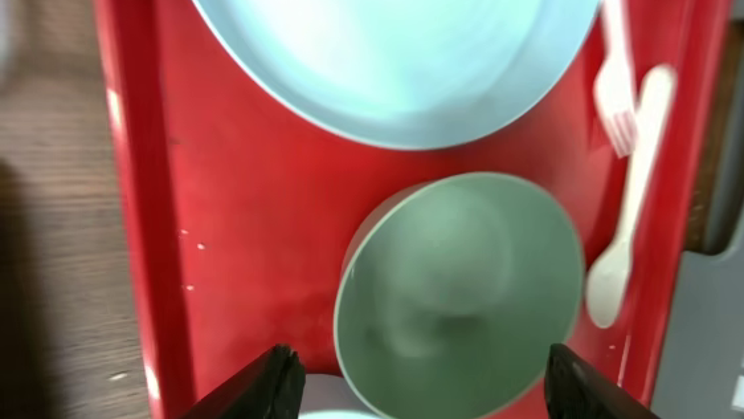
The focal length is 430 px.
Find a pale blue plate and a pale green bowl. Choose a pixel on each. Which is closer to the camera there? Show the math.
Pale blue plate: pixel (385, 41), depth ≈ 18.9 cm
Pale green bowl: pixel (460, 297), depth ≈ 23.8 cm
Depths: 18.9 < 23.8
Answer: pale blue plate
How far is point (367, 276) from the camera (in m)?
0.20
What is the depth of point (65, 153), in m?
0.16
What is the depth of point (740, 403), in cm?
28.0
